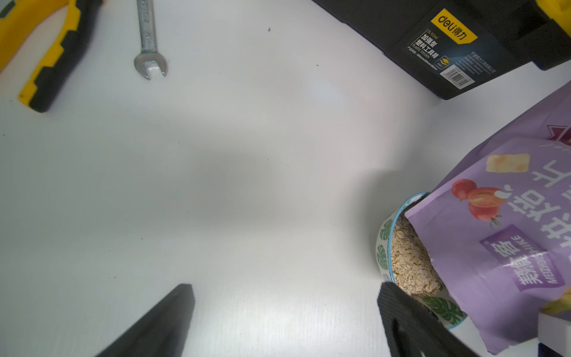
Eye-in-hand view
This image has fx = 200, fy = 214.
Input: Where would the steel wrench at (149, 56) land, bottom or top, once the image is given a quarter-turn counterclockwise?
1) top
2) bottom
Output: 2)
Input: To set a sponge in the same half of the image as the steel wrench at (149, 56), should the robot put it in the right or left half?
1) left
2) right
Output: 1)
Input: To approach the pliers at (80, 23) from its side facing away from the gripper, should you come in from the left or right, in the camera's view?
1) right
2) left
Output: 2)
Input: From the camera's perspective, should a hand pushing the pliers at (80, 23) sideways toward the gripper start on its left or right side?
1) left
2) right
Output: 1)
